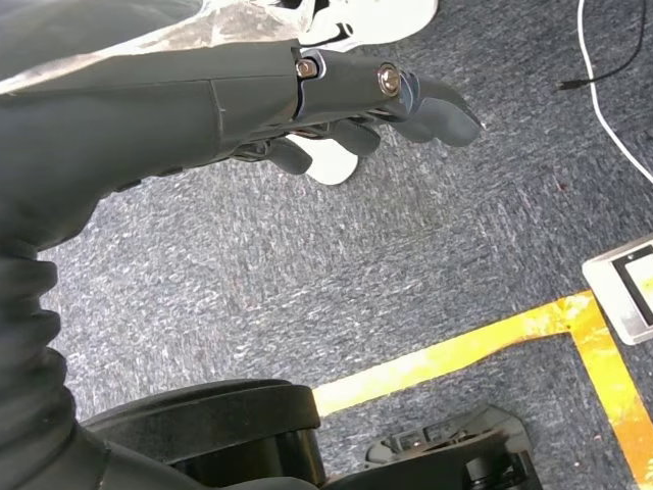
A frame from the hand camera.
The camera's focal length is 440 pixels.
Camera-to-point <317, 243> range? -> Depth: 791 millimeters.
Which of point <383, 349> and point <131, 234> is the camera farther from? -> Point <131, 234> is the farther one.
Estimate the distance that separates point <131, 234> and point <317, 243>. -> 503 millimeters or so.
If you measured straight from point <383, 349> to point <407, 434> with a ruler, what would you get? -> Close to 125 millimeters.
